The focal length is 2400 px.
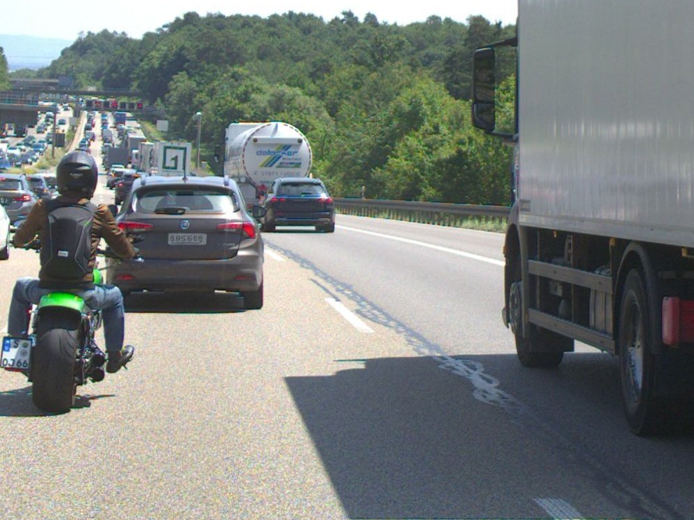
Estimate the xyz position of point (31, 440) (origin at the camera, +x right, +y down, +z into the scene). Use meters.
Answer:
(-1.81, 1.03, 13.74)

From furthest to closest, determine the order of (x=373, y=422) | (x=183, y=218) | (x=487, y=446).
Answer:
(x=183, y=218), (x=373, y=422), (x=487, y=446)

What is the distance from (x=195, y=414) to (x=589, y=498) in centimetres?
426

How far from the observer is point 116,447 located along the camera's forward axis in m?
13.4

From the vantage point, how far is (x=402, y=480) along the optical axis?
12.3 m

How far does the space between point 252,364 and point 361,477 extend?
6959 mm

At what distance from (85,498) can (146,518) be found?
735 mm

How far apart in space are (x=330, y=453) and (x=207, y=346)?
8038 millimetres

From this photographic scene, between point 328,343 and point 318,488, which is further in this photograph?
point 328,343

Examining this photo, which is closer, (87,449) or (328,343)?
(87,449)

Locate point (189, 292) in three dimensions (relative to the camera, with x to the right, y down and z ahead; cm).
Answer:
(-173, 35, 2622)

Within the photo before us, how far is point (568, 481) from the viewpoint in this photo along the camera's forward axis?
12335 mm

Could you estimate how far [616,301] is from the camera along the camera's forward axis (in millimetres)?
17173

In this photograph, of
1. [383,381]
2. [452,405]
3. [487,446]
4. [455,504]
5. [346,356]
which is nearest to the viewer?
[455,504]

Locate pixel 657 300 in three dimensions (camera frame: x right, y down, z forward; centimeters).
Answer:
(182, 23, 1411)

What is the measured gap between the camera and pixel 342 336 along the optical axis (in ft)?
74.9

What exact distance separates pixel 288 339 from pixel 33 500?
11.1m

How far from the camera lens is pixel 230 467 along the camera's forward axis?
41.9 feet

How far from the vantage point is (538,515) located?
11.1 metres

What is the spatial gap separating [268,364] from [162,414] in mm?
3939

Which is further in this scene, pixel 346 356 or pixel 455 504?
pixel 346 356

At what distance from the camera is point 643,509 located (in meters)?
11.4

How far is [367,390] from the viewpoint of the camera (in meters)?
17.3
